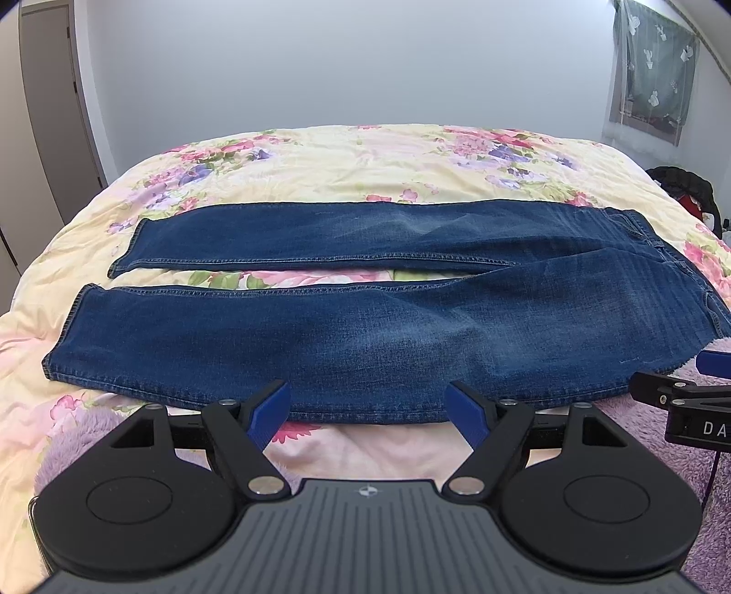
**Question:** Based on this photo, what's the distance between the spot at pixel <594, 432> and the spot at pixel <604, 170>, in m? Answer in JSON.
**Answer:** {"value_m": 0.968}

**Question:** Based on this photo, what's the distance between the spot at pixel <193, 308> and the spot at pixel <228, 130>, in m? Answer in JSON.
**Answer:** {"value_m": 2.059}

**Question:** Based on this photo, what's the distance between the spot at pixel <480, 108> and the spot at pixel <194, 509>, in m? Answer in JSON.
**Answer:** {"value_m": 2.240}

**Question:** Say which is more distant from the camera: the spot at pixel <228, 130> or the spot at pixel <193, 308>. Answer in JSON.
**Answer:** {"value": "spot at pixel <228, 130>"}

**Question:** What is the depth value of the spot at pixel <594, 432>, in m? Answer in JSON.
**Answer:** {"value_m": 0.079}

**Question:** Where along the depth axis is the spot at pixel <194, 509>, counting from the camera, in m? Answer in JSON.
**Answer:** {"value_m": 0.050}

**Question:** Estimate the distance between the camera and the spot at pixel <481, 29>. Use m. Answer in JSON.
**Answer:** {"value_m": 1.434}

